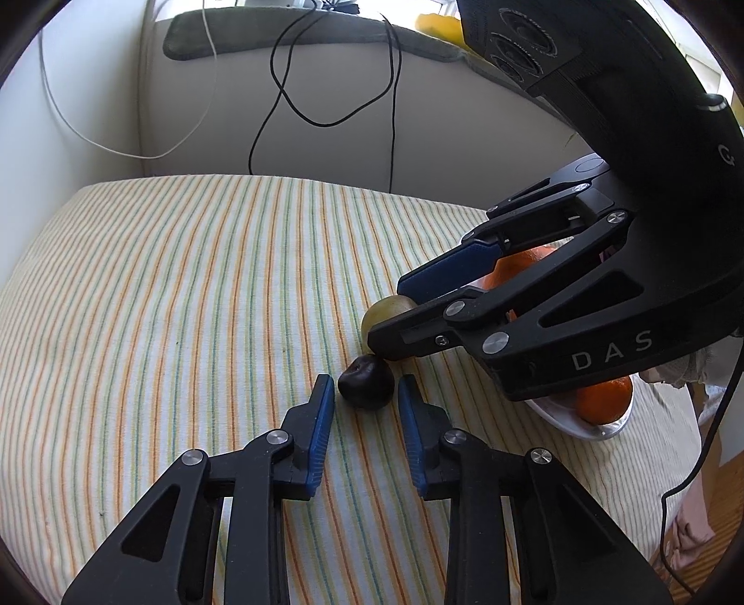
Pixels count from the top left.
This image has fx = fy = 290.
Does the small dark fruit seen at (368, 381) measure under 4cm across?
Yes.
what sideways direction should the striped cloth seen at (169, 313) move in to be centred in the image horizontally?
right
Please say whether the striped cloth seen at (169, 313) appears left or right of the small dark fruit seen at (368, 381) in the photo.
left
